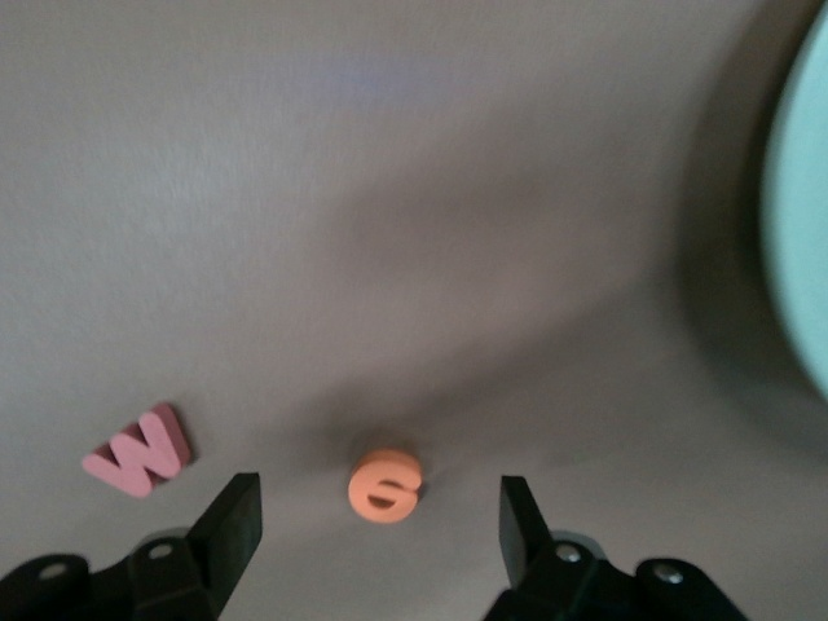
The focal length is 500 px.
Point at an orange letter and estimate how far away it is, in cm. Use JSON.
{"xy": [386, 487], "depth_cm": 18.1}
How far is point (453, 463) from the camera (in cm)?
18.5
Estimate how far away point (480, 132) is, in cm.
15.7
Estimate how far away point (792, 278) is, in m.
0.141
